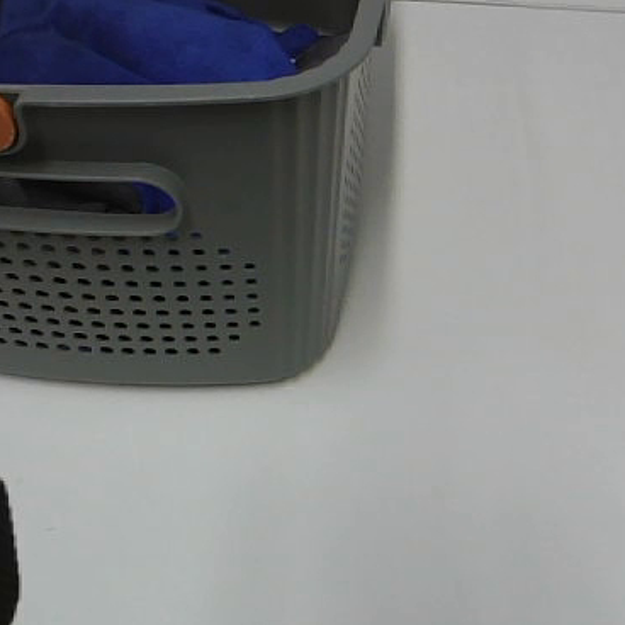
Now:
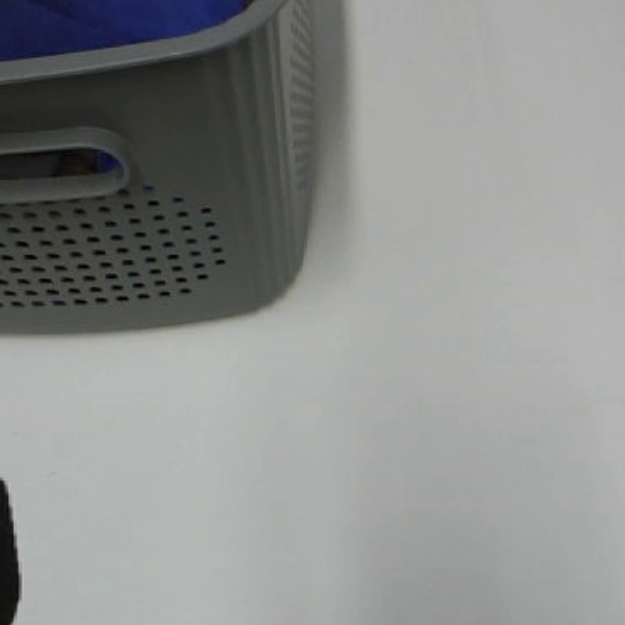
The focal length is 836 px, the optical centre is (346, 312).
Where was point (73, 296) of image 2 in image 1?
[101, 343]
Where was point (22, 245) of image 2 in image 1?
[60, 281]
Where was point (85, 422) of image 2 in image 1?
[91, 475]
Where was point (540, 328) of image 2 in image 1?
[575, 431]
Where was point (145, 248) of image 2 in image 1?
[182, 299]
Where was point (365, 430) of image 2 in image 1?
[384, 517]
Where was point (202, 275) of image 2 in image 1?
[234, 336]
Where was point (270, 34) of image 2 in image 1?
[340, 93]
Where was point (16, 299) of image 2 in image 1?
[41, 340]
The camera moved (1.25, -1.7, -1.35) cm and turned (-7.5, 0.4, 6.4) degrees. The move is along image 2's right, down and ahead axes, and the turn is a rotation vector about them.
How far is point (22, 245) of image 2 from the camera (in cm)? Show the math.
In image 1: (60, 281)
Lens distortion: small
With the camera's turn undone = (60, 281) rotated by (7.5, -0.4, -6.4) degrees = (42, 203)
Parallax in y = 203 − 245 = -42 px
Pixels from centre = 203 − 312 = -109 px
Depth = (focal length × move down − pixels from centre × move ahead) / parallax = (836 × (-1.7) − (-109) × (-1.35)) / (-42) = (-1421.2 − 147.15) / (-42) = -1568.35 / (-42) = 37.3 cm
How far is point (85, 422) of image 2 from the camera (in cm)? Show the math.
In image 1: (91, 475)
Lens distortion: small
With the camera's turn undone = (91, 475) rotated by (7.5, -0.4, -6.4) degrees = (103, 391)
Parallax in y = 391 − 422 = -31 px
Pixels from centre = 391 − 312 = 79 px
Depth = (focal length × move down − pixels from centre × move ahead) / parallax = (836 × (-1.7) − 79 × (-1.35)) / (-31) = (-1421.2 − (-106.65)) / (-31) = -1314.55 / (-31) = 42.4 cm
